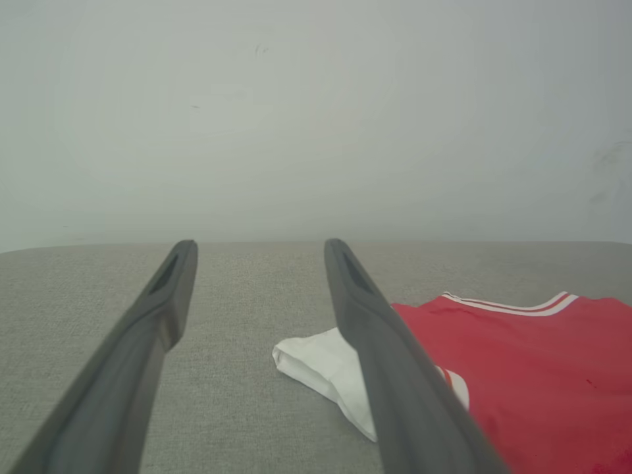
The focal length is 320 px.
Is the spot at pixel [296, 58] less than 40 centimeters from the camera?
No.
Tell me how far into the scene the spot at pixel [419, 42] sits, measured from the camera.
Roughly 53.8 centimeters from the viewpoint.
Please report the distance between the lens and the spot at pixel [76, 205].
Maybe 54.0 centimeters.
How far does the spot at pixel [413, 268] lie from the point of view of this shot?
Roughly 41.7 centimeters from the viewpoint.
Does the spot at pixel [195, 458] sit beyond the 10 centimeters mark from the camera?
Yes.
